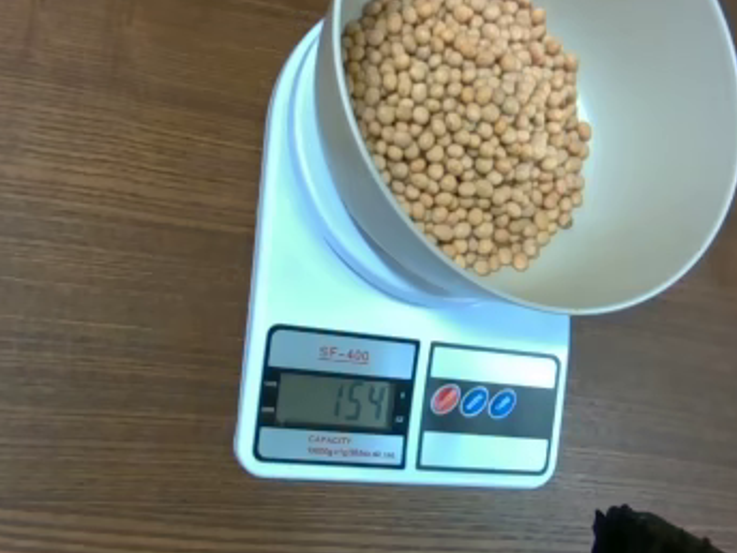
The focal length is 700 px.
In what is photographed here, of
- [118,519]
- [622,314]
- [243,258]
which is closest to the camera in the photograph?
[118,519]

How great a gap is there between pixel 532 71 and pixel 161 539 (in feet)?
0.807

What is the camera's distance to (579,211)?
316 millimetres

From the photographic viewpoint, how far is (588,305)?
241mm

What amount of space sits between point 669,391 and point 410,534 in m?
0.165

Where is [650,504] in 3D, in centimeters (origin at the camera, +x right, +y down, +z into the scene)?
(14.2, 11.6, 36.6)

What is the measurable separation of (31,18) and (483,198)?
0.654 ft

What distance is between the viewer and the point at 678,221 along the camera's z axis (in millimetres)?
279

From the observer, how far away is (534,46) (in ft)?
1.009

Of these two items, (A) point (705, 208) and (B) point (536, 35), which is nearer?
(A) point (705, 208)

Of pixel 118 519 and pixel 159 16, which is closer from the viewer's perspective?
pixel 118 519

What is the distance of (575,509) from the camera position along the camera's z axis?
0.348 meters

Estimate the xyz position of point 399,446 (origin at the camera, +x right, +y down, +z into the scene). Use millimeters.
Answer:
(12, 73, 298)

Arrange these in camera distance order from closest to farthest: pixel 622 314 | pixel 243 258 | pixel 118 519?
pixel 118 519 → pixel 243 258 → pixel 622 314

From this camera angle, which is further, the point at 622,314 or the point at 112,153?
the point at 622,314

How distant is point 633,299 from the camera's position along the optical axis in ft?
0.800

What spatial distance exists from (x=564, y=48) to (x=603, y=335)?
0.144 meters

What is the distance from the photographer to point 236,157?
30.3 cm

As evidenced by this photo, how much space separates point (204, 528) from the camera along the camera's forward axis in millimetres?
275

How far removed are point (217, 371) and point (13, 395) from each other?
8.0cm

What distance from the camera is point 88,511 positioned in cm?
25.8

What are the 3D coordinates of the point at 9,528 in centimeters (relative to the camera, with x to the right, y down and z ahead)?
(-13.5, 9.5, 24.6)

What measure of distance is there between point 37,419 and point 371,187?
0.158 m
